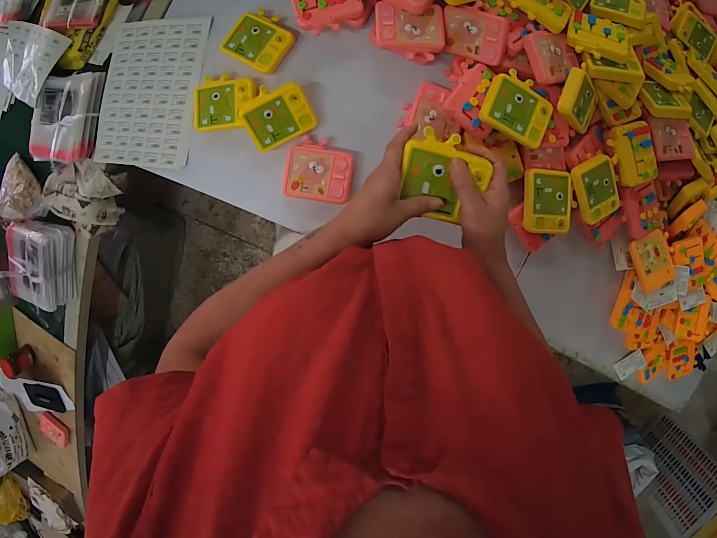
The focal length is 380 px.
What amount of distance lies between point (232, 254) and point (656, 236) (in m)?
1.330

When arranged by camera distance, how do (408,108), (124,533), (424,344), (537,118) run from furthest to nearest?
1. (408,108)
2. (537,118)
3. (424,344)
4. (124,533)

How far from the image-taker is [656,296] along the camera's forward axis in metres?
0.568

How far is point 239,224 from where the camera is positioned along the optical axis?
4.389 ft

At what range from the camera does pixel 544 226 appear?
564 mm

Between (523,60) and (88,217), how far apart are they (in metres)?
0.843

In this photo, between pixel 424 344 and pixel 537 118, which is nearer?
pixel 424 344

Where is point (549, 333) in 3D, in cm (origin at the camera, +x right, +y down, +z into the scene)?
(38.7, 12.4, 67.8)

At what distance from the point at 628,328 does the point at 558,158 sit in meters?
0.369

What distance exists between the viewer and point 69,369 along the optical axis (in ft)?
2.282

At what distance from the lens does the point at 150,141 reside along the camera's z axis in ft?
1.900

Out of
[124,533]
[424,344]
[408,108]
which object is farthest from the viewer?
[408,108]

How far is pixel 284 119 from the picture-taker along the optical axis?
54.2 centimetres

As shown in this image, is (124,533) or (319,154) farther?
(319,154)

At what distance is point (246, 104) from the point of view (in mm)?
513

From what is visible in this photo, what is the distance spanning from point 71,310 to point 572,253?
106.1cm

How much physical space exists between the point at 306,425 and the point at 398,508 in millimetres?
69

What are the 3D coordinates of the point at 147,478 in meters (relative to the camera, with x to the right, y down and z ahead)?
(-0.123, 0.123, 0.169)

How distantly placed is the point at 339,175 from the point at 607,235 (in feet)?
1.658

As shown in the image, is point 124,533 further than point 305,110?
No

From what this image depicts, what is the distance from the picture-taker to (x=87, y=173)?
1.912 ft

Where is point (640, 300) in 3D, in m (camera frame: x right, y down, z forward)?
(0.553, 0.053, 0.577)

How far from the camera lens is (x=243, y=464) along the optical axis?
174mm
